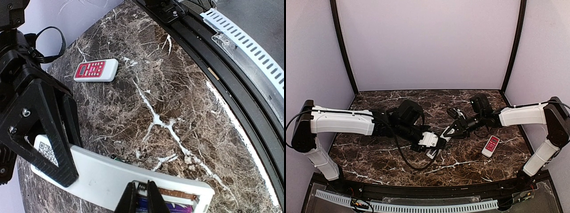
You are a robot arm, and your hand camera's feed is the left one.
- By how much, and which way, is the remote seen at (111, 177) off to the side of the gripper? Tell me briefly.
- 0.8 in to the left, approximately.
